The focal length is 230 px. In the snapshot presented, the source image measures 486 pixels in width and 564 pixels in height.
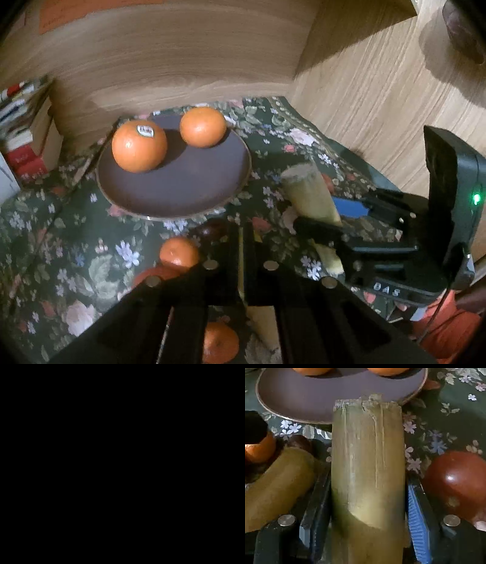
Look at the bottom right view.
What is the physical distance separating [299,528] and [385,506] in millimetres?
38

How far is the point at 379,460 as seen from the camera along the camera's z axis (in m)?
0.099

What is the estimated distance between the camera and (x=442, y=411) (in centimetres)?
20.8

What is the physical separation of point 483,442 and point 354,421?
0.139m

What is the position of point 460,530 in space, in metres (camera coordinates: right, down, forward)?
(0.034, 0.025, 0.075)

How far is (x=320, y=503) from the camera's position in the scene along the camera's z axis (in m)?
0.094

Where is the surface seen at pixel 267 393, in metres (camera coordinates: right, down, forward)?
(-0.108, -0.076, 0.224)

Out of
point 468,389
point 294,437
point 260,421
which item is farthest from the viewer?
point 468,389

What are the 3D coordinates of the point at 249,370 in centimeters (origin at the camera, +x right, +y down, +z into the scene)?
(-17.4, -13.3, 28.3)

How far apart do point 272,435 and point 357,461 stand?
12.8 cm

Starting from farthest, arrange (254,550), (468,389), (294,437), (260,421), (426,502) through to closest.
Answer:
(468,389) → (294,437) → (260,421) → (426,502) → (254,550)

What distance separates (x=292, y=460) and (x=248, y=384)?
0.196 m

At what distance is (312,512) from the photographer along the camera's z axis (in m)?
0.087

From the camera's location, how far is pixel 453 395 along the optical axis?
0.713 ft

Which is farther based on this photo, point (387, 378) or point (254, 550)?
point (387, 378)

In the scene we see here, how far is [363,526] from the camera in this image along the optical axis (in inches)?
3.80

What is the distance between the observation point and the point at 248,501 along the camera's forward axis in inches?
5.32

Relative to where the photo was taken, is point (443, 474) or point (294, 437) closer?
point (443, 474)

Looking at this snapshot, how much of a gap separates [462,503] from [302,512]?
0.087 metres

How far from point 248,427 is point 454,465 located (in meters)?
0.123

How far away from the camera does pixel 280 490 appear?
141 mm

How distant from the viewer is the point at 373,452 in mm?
99

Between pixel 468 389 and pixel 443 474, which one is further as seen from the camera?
pixel 468 389
